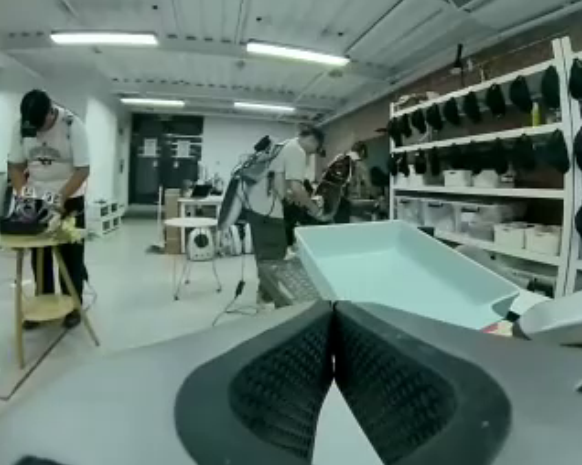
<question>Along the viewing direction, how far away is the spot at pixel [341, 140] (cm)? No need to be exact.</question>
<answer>544</answer>
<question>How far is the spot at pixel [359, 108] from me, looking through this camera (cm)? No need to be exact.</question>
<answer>487</answer>
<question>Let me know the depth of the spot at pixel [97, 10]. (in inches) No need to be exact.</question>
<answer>91</answer>
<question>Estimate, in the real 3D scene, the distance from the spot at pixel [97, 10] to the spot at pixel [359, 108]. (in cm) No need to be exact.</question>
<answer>452</answer>
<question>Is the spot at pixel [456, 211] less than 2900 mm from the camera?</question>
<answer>Yes.</answer>
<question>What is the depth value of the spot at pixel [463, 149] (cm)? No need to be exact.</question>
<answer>202</answer>
